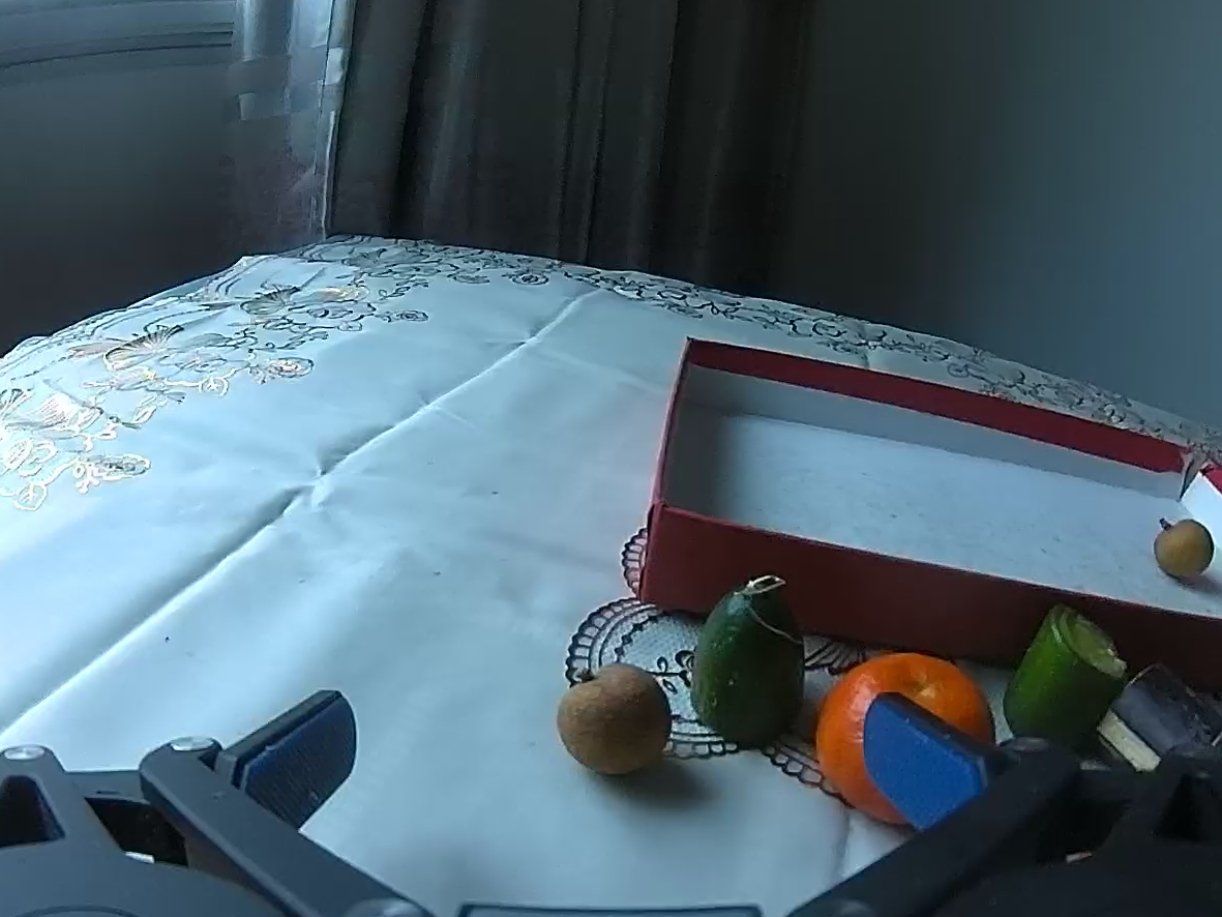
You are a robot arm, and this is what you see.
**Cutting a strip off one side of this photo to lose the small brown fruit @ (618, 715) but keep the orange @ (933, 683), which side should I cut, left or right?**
Left

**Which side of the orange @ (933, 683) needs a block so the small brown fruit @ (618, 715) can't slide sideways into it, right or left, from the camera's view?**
Left

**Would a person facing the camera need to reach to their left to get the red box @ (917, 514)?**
Yes

